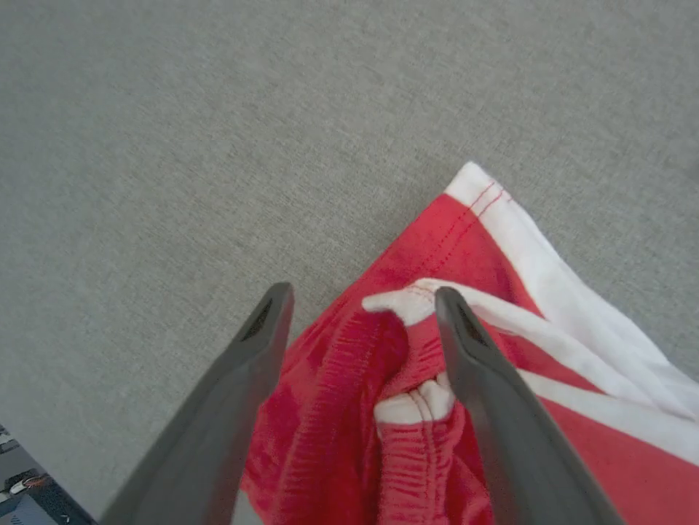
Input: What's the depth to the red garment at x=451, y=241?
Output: The red garment at x=451, y=241 sits about 13.7 centimetres away.
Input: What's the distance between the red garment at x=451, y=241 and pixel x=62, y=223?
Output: I get 18.9 centimetres.
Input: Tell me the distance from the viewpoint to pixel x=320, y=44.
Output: Depth: 16.4 centimetres.
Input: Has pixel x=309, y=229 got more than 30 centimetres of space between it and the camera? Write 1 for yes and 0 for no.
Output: 0
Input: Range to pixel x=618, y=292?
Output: It's roughly 13.8 centimetres from the lens.
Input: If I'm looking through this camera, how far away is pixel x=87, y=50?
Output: 18.3 centimetres from the camera.
